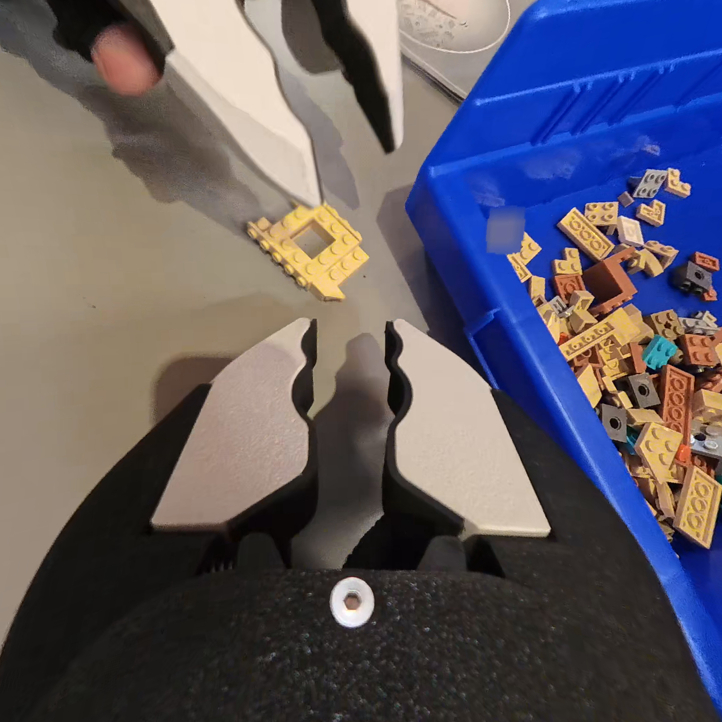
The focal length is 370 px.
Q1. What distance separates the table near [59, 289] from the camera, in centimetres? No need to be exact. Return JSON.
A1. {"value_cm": 15}

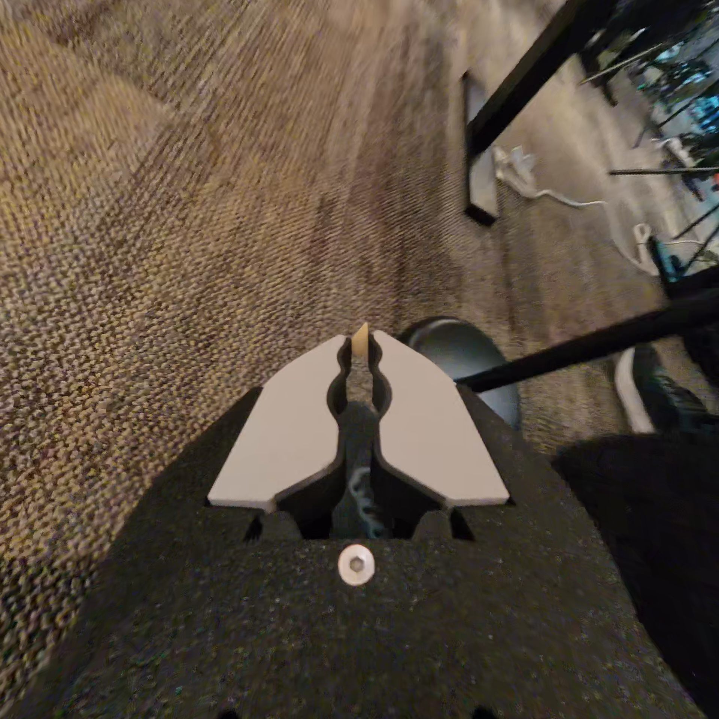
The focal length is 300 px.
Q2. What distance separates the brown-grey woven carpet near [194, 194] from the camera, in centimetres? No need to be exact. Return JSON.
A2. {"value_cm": 37}

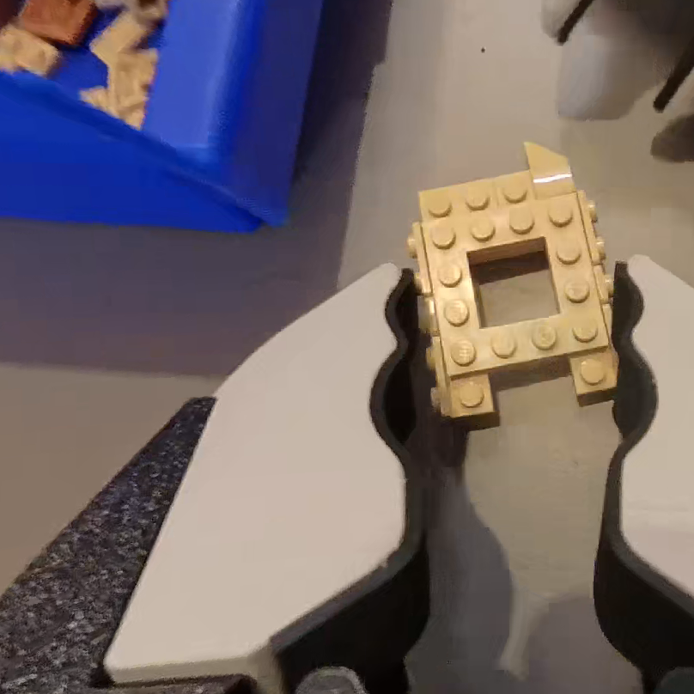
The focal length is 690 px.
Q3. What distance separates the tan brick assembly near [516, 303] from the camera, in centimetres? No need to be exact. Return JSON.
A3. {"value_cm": 15}

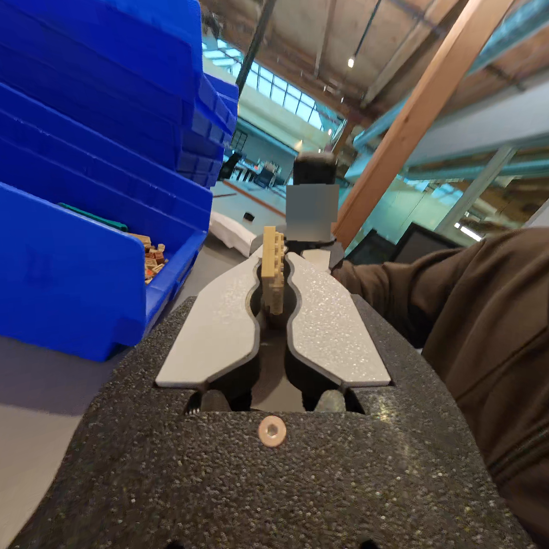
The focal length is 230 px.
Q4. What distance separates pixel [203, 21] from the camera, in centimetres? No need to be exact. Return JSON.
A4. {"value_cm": 442}

